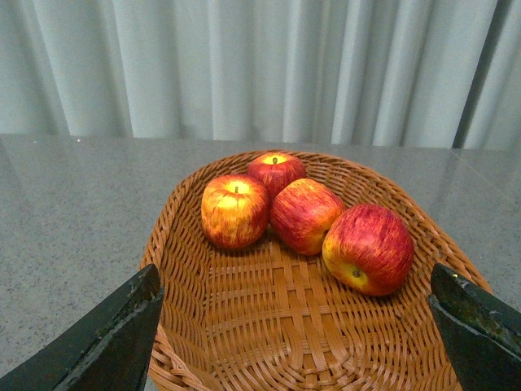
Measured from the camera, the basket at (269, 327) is 247 millimeters away.
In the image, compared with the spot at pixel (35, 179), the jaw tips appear lower.
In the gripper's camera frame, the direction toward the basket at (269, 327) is down.
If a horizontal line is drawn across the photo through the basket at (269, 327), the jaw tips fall above it.
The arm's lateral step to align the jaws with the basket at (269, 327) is 2 millimeters to the left.
